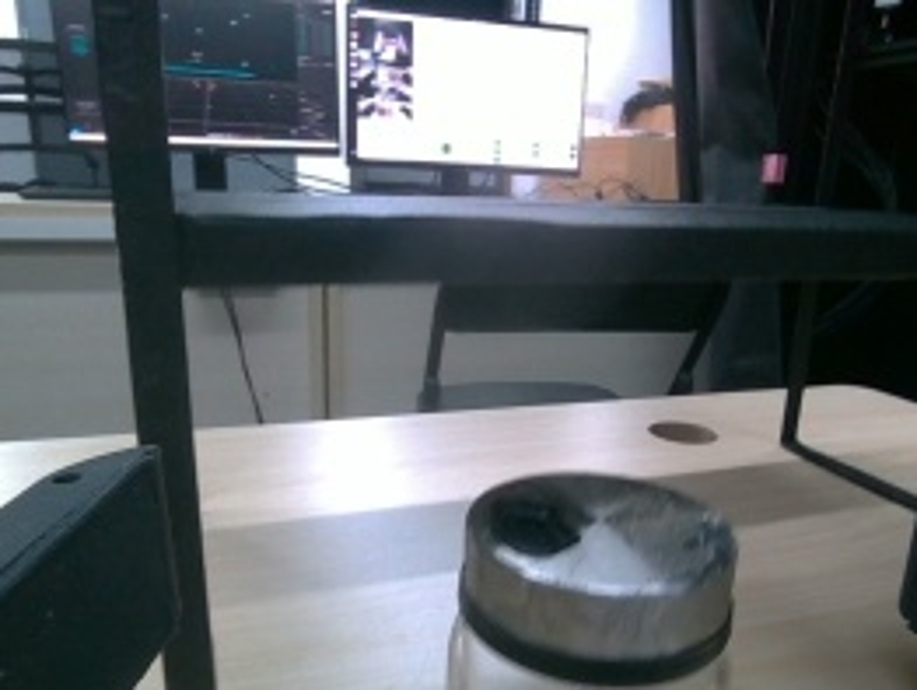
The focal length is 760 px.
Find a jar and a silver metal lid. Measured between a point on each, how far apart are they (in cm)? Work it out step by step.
Jar: at (589, 677), depth ≈ 15.1 cm
Silver metal lid: at (600, 569), depth ≈ 15.2 cm
Offset across the image ≈ 2.2 cm
Depth offset = 15.2 - 15.1 = 0.1 cm
Straight-line distance = √(offset across the image² + depth offset²) = √(2.2² + 0.1²) = 2.2 cm
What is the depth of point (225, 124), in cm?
178.7
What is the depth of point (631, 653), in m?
0.15
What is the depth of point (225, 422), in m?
1.65
